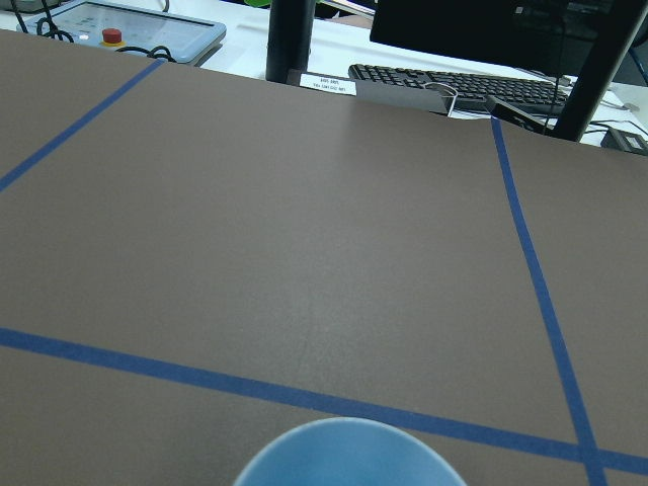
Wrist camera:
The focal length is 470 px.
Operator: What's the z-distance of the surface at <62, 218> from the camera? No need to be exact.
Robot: 13 inches
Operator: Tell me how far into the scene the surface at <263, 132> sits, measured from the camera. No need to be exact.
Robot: 18 inches
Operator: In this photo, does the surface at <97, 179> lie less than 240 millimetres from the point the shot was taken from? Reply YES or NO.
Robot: NO
